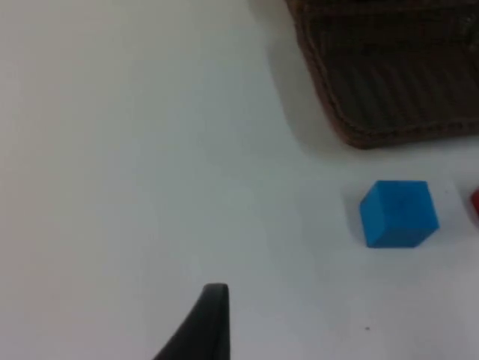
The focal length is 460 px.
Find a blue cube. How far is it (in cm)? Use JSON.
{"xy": [398, 213], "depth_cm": 41.1}
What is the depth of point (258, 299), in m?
0.406
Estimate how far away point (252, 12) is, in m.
0.602
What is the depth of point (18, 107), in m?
0.481
